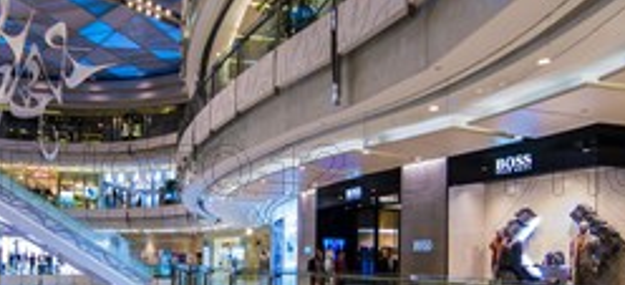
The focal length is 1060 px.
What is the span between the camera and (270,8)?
46.8ft

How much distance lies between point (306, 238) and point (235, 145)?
852cm

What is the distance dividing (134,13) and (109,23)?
2.31m

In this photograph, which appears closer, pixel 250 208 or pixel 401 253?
pixel 401 253

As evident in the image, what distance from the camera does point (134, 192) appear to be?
4451cm

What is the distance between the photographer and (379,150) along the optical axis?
16.3 m

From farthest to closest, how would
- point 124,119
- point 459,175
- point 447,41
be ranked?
1. point 124,119
2. point 459,175
3. point 447,41

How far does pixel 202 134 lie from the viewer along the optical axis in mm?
19079

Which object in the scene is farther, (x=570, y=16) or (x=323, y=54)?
(x=323, y=54)

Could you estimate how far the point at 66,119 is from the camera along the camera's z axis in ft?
167

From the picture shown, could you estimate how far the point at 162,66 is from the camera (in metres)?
46.6

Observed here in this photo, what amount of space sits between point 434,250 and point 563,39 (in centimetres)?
1066

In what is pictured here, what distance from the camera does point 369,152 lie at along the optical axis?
54.6 ft

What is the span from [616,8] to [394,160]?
11.3 metres

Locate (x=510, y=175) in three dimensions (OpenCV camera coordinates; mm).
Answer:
(2919, 474, 15963)

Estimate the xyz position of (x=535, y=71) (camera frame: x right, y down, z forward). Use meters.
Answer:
(2.04, -0.65, 9.82)

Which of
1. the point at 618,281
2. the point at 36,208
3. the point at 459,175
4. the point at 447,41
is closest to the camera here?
the point at 447,41

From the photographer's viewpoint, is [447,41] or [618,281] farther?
[618,281]

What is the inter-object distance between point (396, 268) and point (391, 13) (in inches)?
473

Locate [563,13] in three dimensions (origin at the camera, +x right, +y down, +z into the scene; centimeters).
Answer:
(180, -93, 771)

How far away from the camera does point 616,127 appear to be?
549 inches

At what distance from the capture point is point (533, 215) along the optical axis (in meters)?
16.2

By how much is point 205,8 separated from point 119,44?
20469 mm
